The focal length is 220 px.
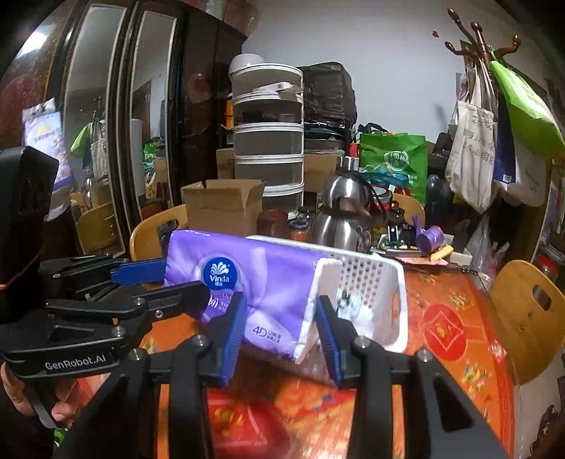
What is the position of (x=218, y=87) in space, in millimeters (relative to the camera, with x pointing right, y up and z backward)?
(-389, 990, -1084)

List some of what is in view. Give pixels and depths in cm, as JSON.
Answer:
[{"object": "pack", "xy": [254, 282], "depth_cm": 11.9}, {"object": "basket", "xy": [367, 293], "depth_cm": 38.6}, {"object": "table", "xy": [452, 335], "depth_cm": 30.7}]

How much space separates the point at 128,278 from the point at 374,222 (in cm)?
46.1

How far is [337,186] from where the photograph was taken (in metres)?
0.494

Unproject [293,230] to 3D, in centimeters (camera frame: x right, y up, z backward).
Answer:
(4.1, 3.8, -65.1)

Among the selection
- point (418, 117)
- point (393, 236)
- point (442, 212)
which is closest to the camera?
point (393, 236)

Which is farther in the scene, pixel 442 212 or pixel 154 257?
pixel 442 212

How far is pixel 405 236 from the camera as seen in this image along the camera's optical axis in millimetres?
605

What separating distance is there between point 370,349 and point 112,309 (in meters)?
0.118

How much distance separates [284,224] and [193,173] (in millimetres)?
861

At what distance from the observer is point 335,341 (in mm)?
83

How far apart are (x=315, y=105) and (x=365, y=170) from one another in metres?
0.429

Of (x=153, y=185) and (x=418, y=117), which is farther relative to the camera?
(x=153, y=185)

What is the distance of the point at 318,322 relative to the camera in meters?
0.108

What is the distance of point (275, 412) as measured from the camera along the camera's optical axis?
23.1 centimetres

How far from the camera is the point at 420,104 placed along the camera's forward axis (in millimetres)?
991

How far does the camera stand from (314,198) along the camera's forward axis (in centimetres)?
108.3

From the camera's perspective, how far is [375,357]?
69 mm
